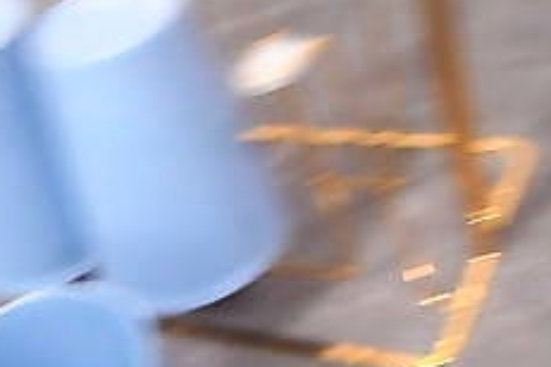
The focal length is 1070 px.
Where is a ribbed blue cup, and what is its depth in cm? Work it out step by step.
Position in the image: (182, 213)
Edges: (72, 178), (236, 108)
Span in the image = sqrt((236 - 72)^2 + (178 - 108)^2) = 178 px
Real span ≈ 6.7 cm
Depth = focal length * real span / span in the image = 1070 * 6.7 / 178 = 40.3 cm
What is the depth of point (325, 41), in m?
0.57
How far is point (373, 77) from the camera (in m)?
0.55
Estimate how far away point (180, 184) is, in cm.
39.8
